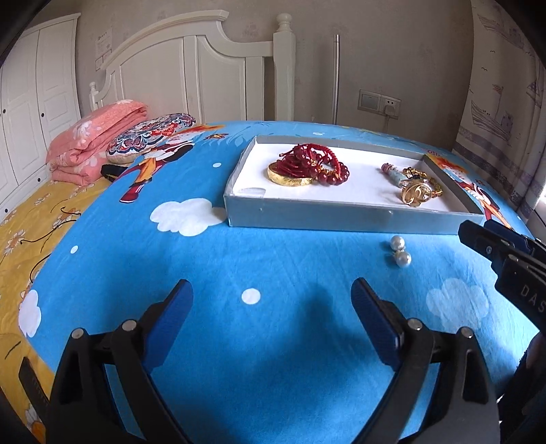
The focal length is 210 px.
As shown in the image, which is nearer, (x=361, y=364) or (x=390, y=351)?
(x=390, y=351)

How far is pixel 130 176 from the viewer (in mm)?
283

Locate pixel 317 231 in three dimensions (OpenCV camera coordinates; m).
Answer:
(0.040, 0.006, 0.182)

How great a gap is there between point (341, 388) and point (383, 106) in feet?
2.935

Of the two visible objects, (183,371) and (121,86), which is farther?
(121,86)

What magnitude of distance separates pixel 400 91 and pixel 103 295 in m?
0.981

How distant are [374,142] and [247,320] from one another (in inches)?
17.19

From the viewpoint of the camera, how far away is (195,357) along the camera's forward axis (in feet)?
0.327

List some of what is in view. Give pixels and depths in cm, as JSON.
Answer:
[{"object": "blanket", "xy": [273, 324], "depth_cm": 11.9}]

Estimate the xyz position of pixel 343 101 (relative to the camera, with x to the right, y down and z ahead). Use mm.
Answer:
(284, -489, 701)

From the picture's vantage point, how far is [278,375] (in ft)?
0.308

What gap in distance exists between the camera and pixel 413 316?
0.114m

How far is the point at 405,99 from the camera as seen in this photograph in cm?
60.0

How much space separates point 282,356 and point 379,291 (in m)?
0.083

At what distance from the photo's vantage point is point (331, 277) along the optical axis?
14.5cm

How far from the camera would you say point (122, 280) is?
137mm

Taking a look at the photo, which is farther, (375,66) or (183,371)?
(375,66)

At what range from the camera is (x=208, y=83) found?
2.485ft
